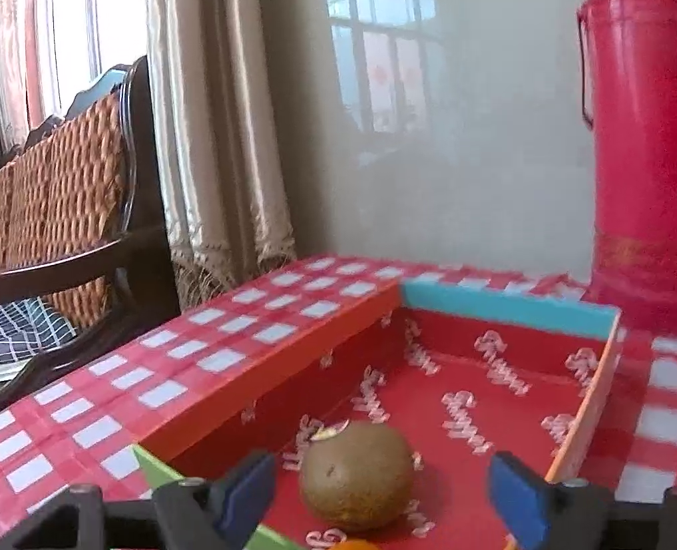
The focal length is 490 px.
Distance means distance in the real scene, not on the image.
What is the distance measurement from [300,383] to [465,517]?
134 mm

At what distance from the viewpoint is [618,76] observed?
330mm

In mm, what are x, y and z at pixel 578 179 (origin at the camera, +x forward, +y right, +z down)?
(504, 265, -114)

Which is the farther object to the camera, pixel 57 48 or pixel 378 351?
pixel 57 48

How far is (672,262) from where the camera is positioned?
13.13 inches

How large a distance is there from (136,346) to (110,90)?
2.260 ft

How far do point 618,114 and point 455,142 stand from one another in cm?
26.4

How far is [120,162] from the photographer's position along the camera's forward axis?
835mm

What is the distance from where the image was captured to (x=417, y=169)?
640 mm

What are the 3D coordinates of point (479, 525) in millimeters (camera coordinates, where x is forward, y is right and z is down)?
(204, 65, 117)

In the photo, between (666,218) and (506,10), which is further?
(506,10)

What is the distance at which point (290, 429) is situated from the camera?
29.6 cm

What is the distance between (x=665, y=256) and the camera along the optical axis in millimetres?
336

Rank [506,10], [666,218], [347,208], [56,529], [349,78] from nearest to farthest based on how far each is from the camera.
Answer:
[56,529], [666,218], [506,10], [349,78], [347,208]

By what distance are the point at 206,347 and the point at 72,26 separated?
5.065 feet

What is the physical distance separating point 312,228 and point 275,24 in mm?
343

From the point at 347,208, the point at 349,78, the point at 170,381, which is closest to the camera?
the point at 170,381

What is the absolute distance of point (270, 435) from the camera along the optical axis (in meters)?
0.284

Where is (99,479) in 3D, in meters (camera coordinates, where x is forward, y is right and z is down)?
(0.273, -0.157, 0.125)

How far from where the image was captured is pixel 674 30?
27.4 centimetres

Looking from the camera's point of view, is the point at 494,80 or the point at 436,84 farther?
the point at 436,84

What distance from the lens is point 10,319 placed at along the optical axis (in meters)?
1.026

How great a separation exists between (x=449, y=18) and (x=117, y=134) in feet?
2.001
